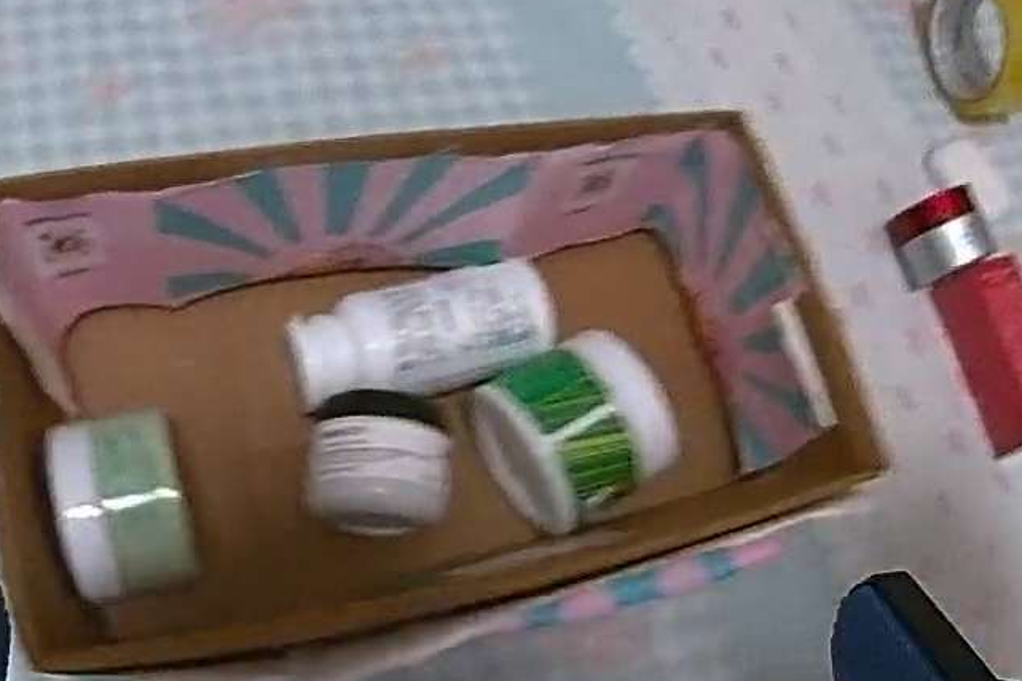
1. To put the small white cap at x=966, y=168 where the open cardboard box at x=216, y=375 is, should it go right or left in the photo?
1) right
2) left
2) left
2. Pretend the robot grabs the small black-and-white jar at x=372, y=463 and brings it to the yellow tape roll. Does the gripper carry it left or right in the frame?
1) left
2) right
2) right
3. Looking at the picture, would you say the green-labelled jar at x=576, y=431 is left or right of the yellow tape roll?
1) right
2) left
2) left
